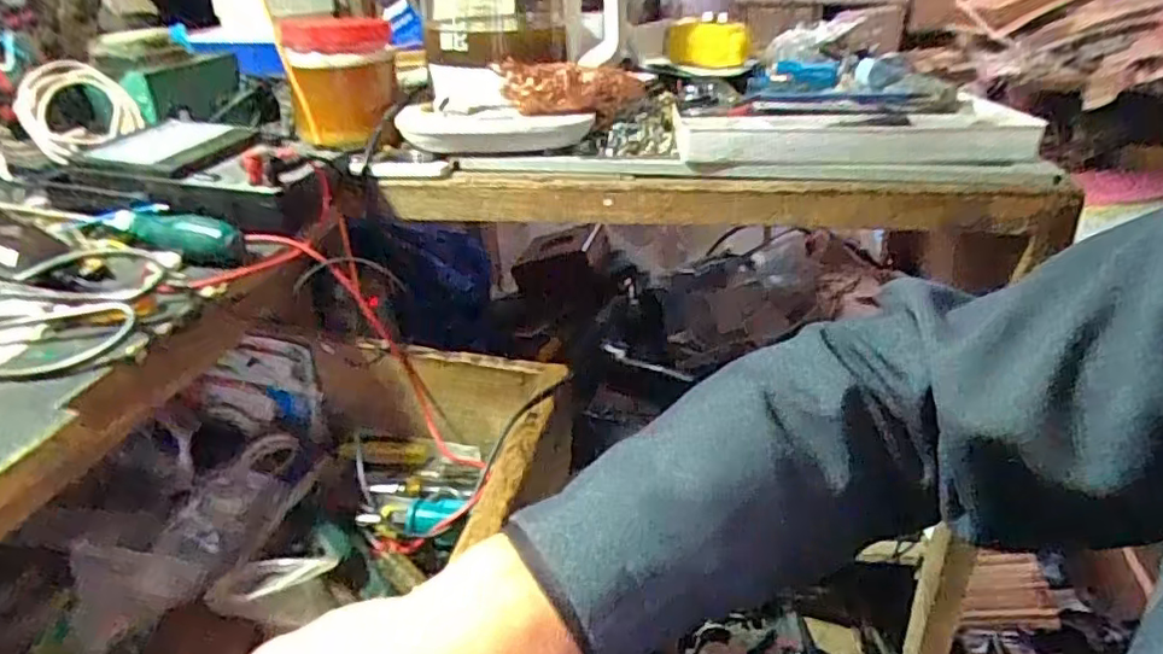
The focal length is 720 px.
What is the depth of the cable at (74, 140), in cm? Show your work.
Edge pixels: (23, 129), (120, 84)
Physical span ~ 9.0 cm
Span in pixels = sqrt((120 - 23)**2 + (129 - 84)**2) = 107 px
Distance from the camera = focal length * physical span / span in pixels = 720 * 9.0 / 107 = 60.6 cm
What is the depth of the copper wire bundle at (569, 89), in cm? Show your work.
Edge pixels: (501, 83), (645, 95)
Physical span ~ 12.2 cm
Span in pixels = sqrt((645 - 501)**2 + (95 - 83)**2) = 144 px
Distance from the camera = focal length * physical span / span in pixels = 720 * 12.2 / 144 = 61.0 cm
